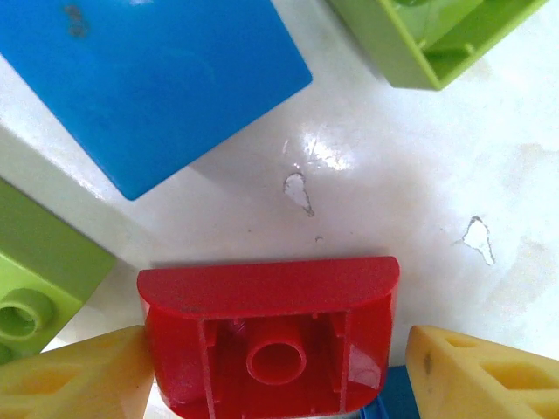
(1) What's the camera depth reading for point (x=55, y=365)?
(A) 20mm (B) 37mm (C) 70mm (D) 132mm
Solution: C
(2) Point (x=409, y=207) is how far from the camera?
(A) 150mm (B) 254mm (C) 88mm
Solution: C
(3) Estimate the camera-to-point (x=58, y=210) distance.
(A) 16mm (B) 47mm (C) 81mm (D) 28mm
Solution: C
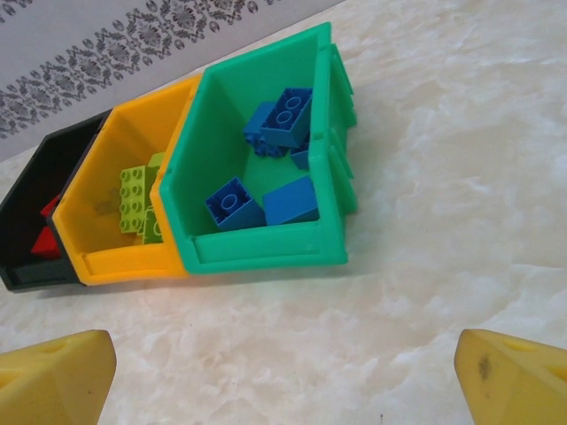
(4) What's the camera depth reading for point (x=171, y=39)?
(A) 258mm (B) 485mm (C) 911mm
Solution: B
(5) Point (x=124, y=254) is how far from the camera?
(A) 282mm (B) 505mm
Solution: A
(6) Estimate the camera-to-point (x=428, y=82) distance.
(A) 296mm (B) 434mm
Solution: A
